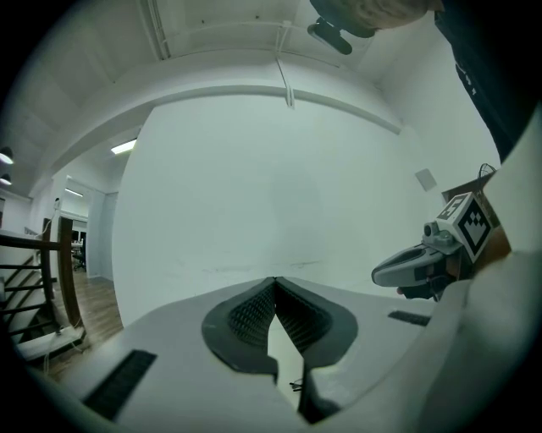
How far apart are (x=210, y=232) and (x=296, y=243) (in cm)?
36.1

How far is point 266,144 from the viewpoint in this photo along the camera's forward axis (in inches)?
23.88

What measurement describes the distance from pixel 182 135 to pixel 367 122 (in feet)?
4.636

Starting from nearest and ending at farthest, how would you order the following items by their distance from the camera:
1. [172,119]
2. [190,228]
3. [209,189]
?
[190,228], [209,189], [172,119]

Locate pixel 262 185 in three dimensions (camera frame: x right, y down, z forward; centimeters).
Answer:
(-4.2, -12.9, 55.8)

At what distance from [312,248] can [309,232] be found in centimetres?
7.1

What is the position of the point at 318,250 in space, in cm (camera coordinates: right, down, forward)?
(20.5, 16.0, 53.3)

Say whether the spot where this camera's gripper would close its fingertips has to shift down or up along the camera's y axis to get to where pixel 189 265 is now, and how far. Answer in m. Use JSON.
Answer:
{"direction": "down", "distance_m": 0.154}

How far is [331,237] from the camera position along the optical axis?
553 millimetres

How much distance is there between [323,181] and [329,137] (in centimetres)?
33.5

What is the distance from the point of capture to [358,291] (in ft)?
1.689

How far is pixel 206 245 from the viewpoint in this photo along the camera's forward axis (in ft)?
1.558

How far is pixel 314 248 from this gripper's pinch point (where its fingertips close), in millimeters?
467

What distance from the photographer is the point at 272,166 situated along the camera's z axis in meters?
0.584

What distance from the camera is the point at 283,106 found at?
0.690 m

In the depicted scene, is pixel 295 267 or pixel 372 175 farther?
pixel 372 175

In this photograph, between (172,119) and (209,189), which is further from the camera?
(172,119)

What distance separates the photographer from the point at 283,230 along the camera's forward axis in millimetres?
530

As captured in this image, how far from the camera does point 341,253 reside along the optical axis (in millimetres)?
544

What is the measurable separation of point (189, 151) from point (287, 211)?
0.574 m

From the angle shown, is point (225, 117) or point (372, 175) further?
point (372, 175)

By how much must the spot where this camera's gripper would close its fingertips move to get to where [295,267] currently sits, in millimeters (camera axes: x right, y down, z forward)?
(87, 169, 395)

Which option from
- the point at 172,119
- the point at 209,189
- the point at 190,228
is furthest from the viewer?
the point at 172,119

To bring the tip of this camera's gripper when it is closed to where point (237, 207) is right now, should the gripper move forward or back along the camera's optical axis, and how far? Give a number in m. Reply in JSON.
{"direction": "forward", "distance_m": 0.413}

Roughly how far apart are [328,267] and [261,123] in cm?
82.4

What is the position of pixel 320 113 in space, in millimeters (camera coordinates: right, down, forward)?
(338, -710, 727)

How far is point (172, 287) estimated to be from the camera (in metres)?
0.417
